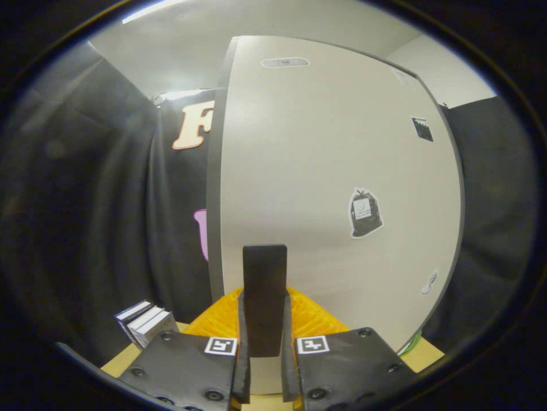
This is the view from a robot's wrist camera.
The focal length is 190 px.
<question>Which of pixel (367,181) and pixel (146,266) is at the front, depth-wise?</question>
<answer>Pixel (367,181) is closest.</answer>
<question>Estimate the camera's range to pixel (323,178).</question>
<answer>151 mm from the camera.</answer>
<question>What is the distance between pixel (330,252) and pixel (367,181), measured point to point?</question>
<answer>Somewhere around 79 mm.</answer>
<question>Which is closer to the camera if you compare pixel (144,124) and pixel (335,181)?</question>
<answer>Going with pixel (335,181).</answer>
